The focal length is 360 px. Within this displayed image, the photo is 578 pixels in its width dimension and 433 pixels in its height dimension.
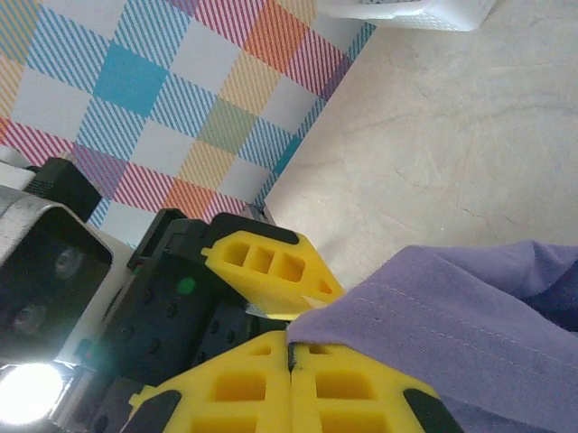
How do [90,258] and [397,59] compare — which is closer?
[90,258]

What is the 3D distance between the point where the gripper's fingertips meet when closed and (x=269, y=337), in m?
0.011

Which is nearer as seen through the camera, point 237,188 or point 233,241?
point 233,241

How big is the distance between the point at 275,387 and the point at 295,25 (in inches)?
24.79

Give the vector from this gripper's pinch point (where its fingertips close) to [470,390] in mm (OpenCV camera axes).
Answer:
(50, 13, 5)

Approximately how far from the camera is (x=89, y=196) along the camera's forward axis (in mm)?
123

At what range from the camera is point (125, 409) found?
12.9cm

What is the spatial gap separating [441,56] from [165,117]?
0.430 m

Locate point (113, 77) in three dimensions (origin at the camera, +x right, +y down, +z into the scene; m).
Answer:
(-0.262, -0.216, 0.539)

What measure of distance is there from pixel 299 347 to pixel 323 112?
591mm

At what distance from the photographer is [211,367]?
7.2 cm

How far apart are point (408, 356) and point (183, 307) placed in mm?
102

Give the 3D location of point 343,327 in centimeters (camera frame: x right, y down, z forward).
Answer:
(1.4, 2.6, 8.6)

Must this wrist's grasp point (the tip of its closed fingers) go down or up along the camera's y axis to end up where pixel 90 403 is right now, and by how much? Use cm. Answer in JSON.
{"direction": "down", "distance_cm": 3.5}

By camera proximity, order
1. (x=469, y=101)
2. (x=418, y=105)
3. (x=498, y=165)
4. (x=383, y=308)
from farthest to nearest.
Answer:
(x=418, y=105)
(x=469, y=101)
(x=498, y=165)
(x=383, y=308)

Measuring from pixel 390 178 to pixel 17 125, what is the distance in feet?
1.816

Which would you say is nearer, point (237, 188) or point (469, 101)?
point (469, 101)

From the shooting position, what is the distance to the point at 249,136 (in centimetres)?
67.4

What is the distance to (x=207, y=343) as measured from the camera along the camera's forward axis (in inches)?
6.57

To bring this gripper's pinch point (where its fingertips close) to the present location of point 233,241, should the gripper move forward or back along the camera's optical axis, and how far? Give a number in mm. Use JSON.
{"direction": "forward", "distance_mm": 55}

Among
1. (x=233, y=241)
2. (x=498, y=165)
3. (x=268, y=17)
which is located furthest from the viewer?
(x=268, y=17)

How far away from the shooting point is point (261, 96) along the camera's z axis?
2.091 ft

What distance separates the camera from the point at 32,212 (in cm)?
9.6

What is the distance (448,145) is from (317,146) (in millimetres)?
249

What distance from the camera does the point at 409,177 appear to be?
43.8 cm

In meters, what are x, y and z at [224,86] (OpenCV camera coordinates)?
(-0.103, -0.225, 0.603)

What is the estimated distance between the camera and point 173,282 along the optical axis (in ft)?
0.506
